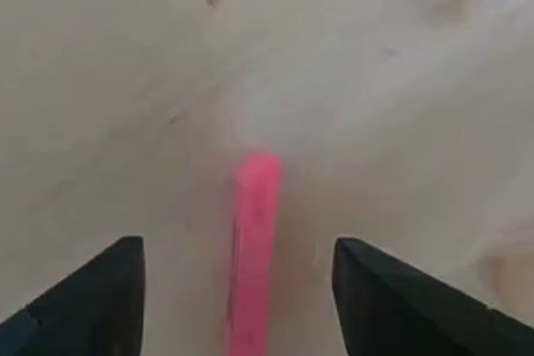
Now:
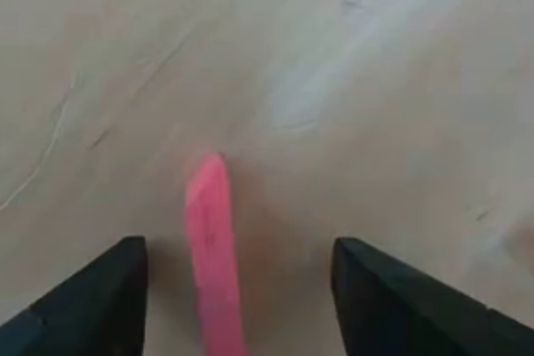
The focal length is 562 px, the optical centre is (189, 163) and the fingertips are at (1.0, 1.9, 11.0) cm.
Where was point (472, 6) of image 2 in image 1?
[484, 71]
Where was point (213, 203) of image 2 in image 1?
[266, 185]
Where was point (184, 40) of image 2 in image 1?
[252, 57]
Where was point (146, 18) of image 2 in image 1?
[228, 33]
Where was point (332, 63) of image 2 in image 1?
[368, 95]
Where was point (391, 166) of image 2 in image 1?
[397, 186]
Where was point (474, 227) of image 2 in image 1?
[453, 246]
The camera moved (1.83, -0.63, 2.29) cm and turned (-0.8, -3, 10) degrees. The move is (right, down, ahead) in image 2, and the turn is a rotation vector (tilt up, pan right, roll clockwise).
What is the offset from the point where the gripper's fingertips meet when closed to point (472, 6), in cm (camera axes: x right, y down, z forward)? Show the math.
In image 1: (484, 71)
Lens distortion: small
Without the rotation = (484, 71) rotated by (0.8, 3, -10) degrees = (501, 6)
Disparity in x = 501 - 472 = 29 px
Pixels from centre = 501 - 189 = 312 px
Depth = (focal length * move right - pixels from centre * move ahead) / disparity = (562 * 1.83 - 312 * 2.29) / 29 = (1028.46 - 714.48) / 29 = 313.98 / 29 = 10.8 cm
Right of the camera = (x - centre x) * depth / focal length = (472 - 189) * 10.8 / 562 = 5.4 cm
Down from the camera = (y - centre y) * depth / focal length = (6 - 163) * 10.8 / 562 = -3.0 cm
From the fingertips = (right, down, depth) - fingertips = (5.4, -3.0, 10.8) - (1.0, 1.9, 11.0) = (4.4, -4.9, -0.2) cm
Is that point where the fingertips would close? no
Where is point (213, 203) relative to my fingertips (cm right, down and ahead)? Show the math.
In image 1: (266, 185)
Lens distortion: small
Without the rotation = (266, 185) rotated by (0.8, 3, -10) degrees = (298, 161)
Disparity in x = 298 - 213 = 85 px
Pixels from centre = 298 - 189 = 109 px
Depth = (focal length * move right - pixels from centre * move ahead) / disparity = (562 * 1.83 - 109 * 2.29) / 85 = (1028.46 - 249.61) / 85 = 778.85 / 85 = 9.2 cm
Right of the camera = (x - centre x) * depth / focal length = (213 - 189) * 9.2 / 562 = 0.4 cm
Down from the camera = (y - centre y) * depth / focal length = (203 - 163) * 9.2 / 562 = 0.7 cm
From the fingertips = (right, down, depth) - fingertips = (0.4, 0.7, 9.2) - (1.0, 1.9, 11.0) = (-0.6, -1.2, -1.8) cm
Is that point where the fingertips would close? maybe
